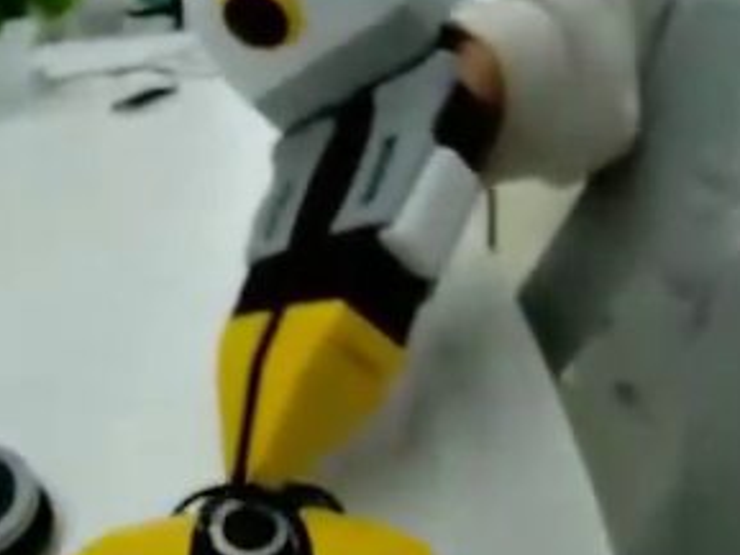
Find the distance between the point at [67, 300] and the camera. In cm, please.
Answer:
22.7 centimeters
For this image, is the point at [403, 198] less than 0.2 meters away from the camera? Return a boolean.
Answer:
True
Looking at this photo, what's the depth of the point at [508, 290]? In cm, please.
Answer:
27.2 centimeters
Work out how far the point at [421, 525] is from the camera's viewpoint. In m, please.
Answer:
0.149 meters
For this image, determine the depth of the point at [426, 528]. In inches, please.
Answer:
5.8 inches
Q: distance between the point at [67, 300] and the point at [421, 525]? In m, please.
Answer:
0.186 meters
